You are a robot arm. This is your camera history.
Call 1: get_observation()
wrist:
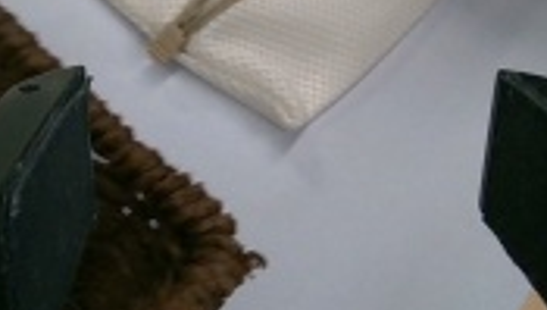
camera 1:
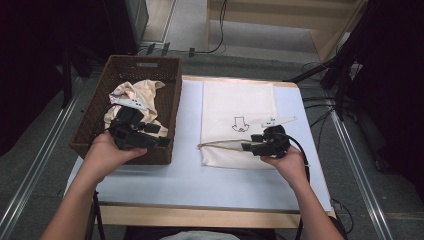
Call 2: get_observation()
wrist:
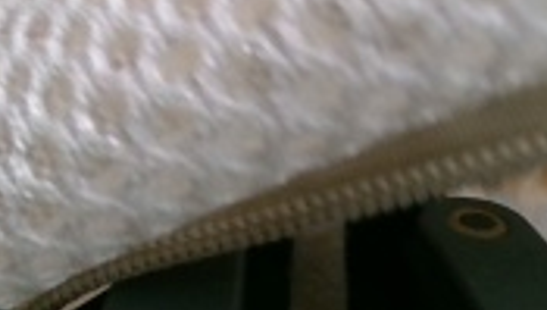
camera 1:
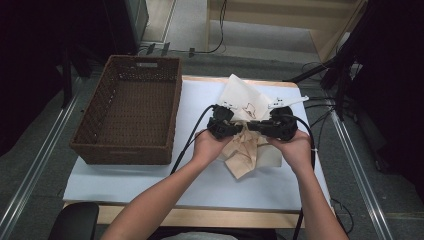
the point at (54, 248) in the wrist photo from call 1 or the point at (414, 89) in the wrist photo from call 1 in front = The point at (54, 248) in the wrist photo from call 1.
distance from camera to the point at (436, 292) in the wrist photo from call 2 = 7 centimetres.
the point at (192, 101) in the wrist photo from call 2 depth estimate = 6 centimetres.
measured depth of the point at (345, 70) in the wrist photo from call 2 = 6 centimetres.
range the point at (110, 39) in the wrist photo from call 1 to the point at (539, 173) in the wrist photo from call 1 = 23 centimetres.
